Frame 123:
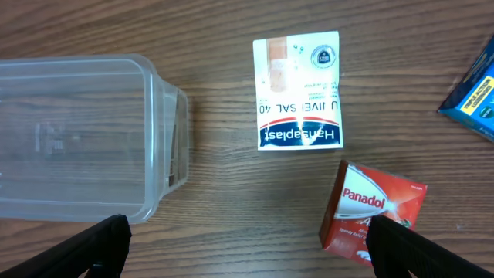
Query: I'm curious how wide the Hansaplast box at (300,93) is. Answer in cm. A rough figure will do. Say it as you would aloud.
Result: seven centimetres
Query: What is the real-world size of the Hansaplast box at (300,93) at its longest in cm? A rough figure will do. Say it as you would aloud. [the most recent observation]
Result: eleven centimetres
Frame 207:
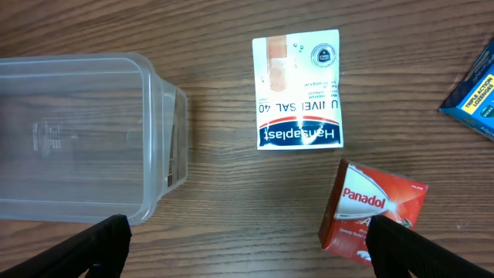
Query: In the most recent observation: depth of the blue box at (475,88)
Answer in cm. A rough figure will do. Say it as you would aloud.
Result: twenty-one centimetres
